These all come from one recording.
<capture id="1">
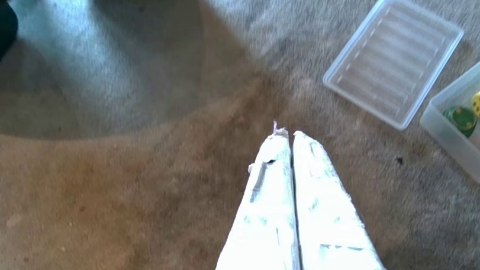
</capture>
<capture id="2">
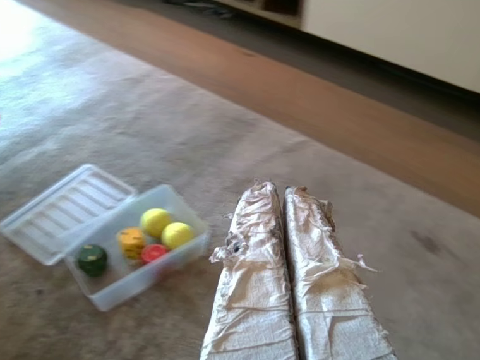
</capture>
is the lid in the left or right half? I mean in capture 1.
right
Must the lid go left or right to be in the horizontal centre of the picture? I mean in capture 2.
right
